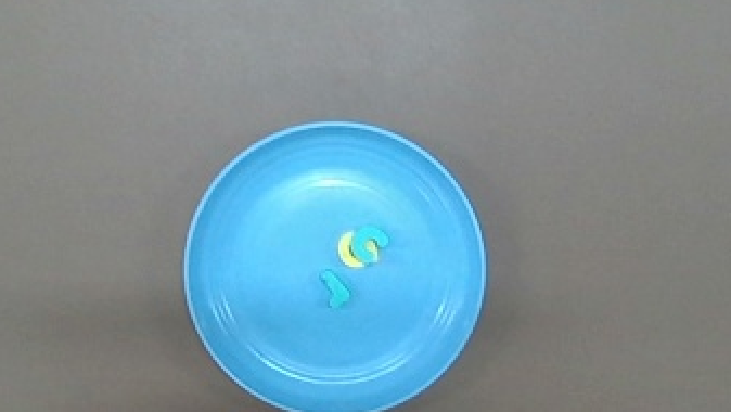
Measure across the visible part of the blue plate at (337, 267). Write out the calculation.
Actual size ~ 19.7 cm
Edges: (185, 271), (484, 271)
Apparent size = 484 - 185 = 299 px
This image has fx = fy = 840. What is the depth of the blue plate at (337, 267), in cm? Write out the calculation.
Depth = focal length * actual size / apparent size = 840 * 19.7 / 299 = 55.3 cm
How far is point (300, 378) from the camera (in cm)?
57.5
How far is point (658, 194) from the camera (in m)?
0.565
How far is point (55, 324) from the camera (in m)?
0.582
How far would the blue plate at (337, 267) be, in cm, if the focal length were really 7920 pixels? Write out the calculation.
Depth = focal length * actual size / apparent size = 7920 * 19.7 / 299 = 521.8 cm
